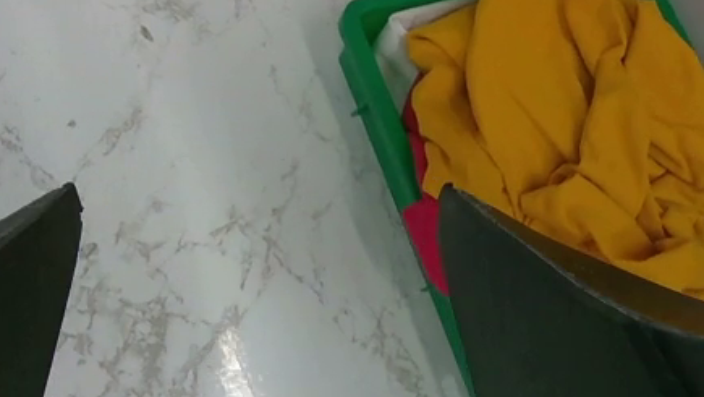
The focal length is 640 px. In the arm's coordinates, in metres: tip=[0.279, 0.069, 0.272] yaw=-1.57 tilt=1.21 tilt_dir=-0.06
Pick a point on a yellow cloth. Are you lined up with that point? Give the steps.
Yellow cloth: pixel (564, 102)
Where the gripper would land if lowered straight down: (196, 288)
Gap right in the image ≈ 0.212 m
Gap up in the image ≈ 0.101 m
Image right, in the arm's axes = (cos(yaw), sin(yaw)) = (cos(-1.57), sin(-1.57)) = (0.001, -1.000)
Image up, in the arm's axes = (-sin(yaw), cos(yaw)) = (1.000, 0.001)
Move = gap right × image right + gap up × image up = 0.212 × (0.001, -1.000) + 0.101 × (1.000, 0.001) = (0.101, -0.212) m
New position = tip + move = (0.279, 0.069) + (0.101, -0.212) = (0.380, -0.143) m
Distance to move = √(0.101² + (-0.212)²) = 0.235 m
Lined up (within 0.02 m)? 0.235 ≥ 0.02, so no
